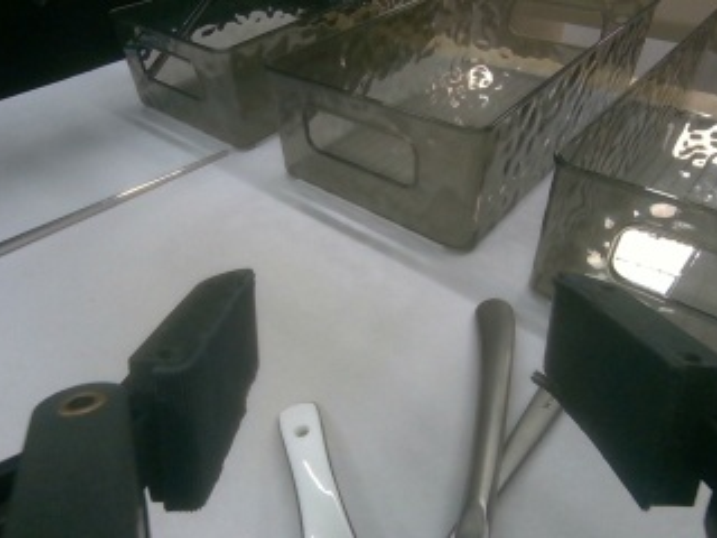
**Question:** Looking at this photo, what's the depth of the white spoon located at (314, 476)?
[A] 0.183 m [B] 0.122 m [C] 0.276 m
**Answer:** [A]

**Question:** Where along the depth axis is the surface at (54, 101), counting from the camera?
[A] 0.896 m [B] 1.749 m [C] 0.459 m [D] 3.413 m
**Answer:** [C]

**Question:** Compute the depth of the surface at (572, 142) in camera coordinates.
[A] 0.212 m [B] 0.447 m
**Answer:** [A]

**Question:** What distance separates the surface at (301, 489) from the camera?
[A] 0.360 m [B] 0.180 m [C] 0.045 m [D] 0.090 m
**Answer:** [B]

**Question:** Measure the white spoon located at (314, 476) to the surface at (572, 142), straight line.
[A] 0.175 m [B] 0.334 m [C] 0.092 m
**Answer:** [A]

**Question:** Need the closer of the surface at (444, 106) and the surface at (509, 276) to the camera.
[A] the surface at (509, 276) [B] the surface at (444, 106)
**Answer:** [A]

**Question:** How far from the camera would you say the surface at (682, 413) is?
[A] 0.018 m [B] 0.035 m [C] 0.068 m
**Answer:** [C]

